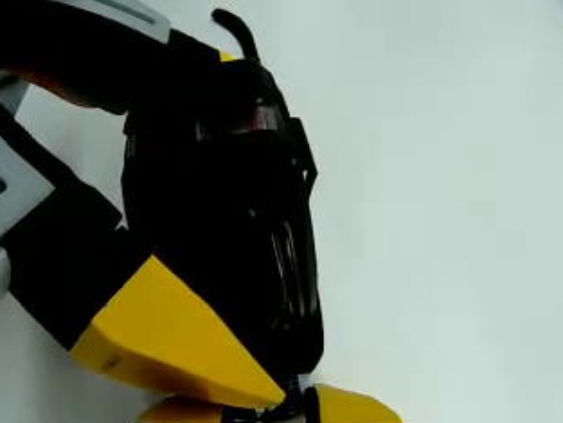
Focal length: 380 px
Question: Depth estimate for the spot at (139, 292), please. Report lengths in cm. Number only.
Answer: 6.8

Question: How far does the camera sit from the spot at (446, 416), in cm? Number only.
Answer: 11.9

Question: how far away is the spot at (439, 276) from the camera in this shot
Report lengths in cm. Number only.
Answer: 15.2

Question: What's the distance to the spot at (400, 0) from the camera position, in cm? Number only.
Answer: 29.1

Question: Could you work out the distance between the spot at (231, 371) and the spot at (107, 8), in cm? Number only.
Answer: 12.2

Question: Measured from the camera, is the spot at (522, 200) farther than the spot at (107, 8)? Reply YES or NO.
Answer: YES.

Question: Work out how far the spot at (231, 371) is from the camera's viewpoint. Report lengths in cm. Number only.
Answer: 7.6

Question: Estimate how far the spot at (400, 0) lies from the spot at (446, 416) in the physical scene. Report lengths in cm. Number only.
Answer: 31.8

